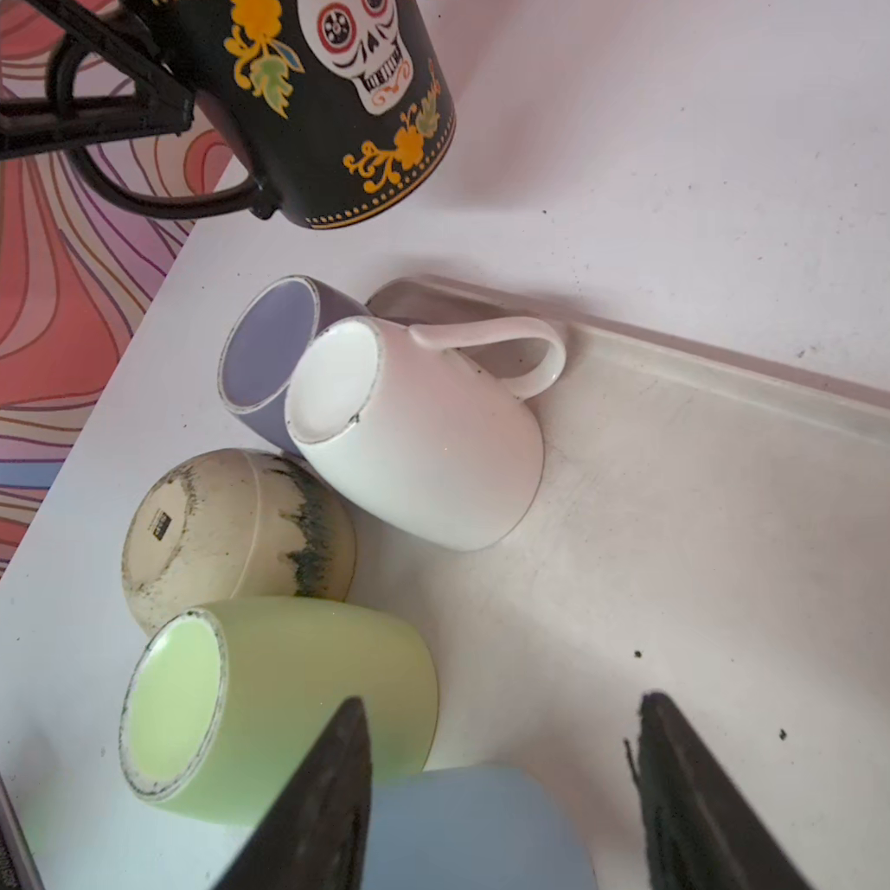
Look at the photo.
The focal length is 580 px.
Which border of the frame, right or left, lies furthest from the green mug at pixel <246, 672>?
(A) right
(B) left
A
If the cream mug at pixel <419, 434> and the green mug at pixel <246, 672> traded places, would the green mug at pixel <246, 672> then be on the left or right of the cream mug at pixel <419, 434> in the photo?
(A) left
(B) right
B
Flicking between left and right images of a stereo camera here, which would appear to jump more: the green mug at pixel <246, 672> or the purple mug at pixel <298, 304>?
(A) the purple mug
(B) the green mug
B
